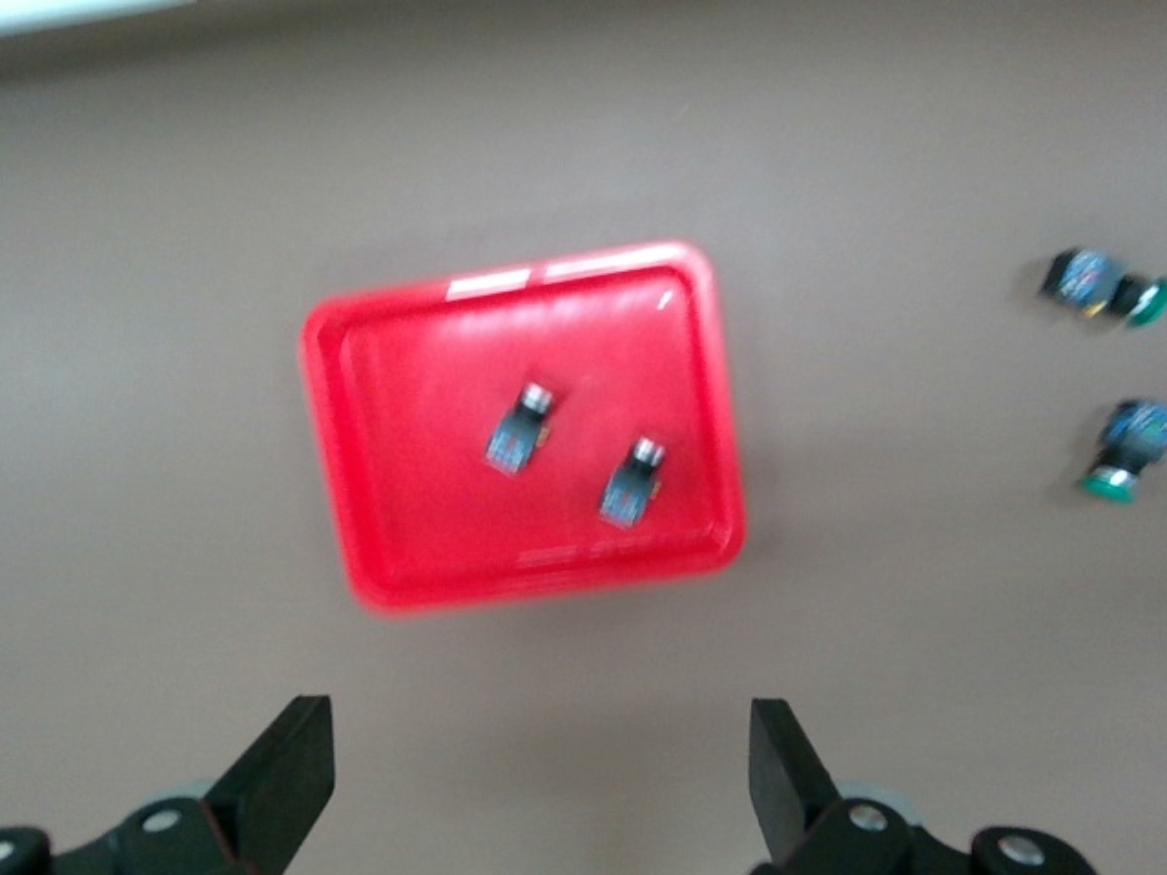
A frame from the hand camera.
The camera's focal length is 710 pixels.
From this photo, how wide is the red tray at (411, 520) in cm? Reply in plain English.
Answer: It measures about 33.5 centimetres.
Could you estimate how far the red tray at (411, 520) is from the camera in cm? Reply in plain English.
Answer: 60.9 centimetres from the camera.
